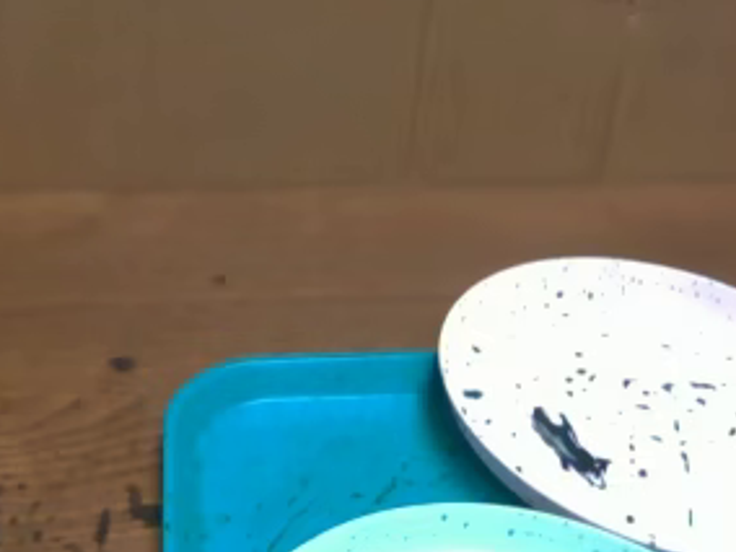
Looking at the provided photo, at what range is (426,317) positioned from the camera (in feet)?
1.558

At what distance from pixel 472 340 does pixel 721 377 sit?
0.371ft

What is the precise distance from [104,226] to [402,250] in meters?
0.195

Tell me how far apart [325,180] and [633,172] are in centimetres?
23.4

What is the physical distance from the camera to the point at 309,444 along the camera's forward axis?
36.5 cm

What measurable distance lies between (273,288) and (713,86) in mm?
373

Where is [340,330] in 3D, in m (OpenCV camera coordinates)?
(-0.016, 0.029, 0.456)

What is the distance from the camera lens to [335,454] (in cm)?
36.0

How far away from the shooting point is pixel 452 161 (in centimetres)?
64.3

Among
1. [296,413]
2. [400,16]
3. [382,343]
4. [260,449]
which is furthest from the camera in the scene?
[400,16]

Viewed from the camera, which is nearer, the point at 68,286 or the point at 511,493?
the point at 511,493

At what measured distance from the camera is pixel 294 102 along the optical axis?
23.62 inches

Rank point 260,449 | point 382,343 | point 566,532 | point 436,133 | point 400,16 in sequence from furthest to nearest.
point 436,133 → point 400,16 → point 382,343 → point 260,449 → point 566,532

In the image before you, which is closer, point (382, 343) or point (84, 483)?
point (84, 483)

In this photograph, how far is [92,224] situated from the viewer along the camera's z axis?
0.544 metres

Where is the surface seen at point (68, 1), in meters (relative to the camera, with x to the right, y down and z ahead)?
(-0.198, -0.183, 0.537)

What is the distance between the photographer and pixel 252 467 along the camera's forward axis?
34.7 cm

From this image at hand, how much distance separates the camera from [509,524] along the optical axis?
308mm

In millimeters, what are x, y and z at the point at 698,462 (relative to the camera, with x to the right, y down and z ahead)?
(132, 76, 367)

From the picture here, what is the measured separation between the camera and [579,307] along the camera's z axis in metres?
0.442

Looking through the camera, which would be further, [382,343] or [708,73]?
[708,73]

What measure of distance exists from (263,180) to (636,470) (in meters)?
0.353

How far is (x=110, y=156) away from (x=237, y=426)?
29.8cm
